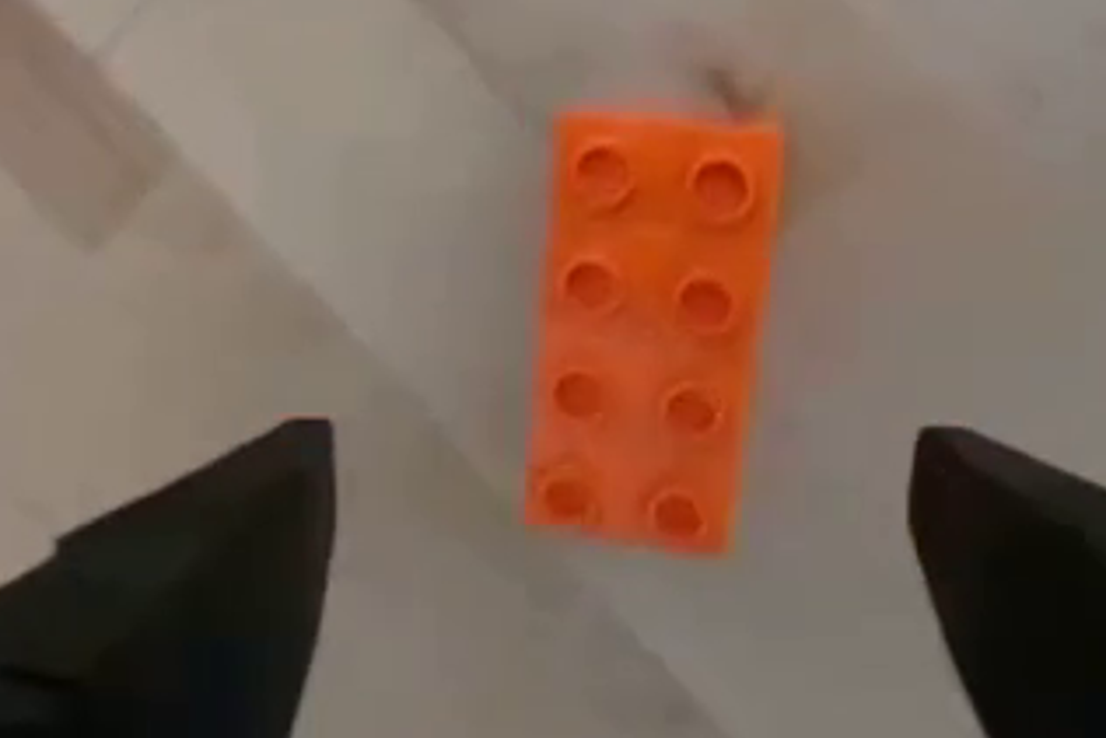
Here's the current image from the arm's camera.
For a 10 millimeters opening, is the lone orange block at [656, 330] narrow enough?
no
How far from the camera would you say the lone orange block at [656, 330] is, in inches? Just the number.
6.0
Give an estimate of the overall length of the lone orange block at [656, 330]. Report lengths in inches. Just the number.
2.3
